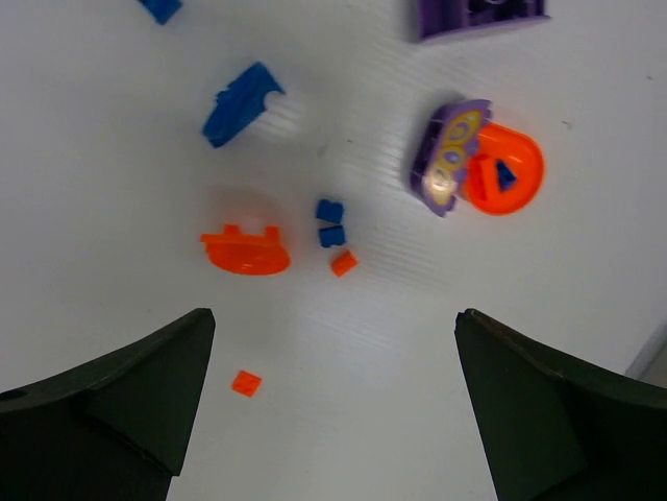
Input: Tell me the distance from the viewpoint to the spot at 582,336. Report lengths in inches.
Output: 11.5 in, roughly.
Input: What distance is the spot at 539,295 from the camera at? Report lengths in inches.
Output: That's 11.0 in.
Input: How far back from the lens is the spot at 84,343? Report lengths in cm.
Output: Maybe 27.0 cm.
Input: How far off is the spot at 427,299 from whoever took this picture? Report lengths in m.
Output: Roughly 0.274 m from the viewpoint.
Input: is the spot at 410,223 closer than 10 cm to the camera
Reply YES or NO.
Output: NO
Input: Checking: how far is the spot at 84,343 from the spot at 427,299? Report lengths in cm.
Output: Approximately 23.0 cm.
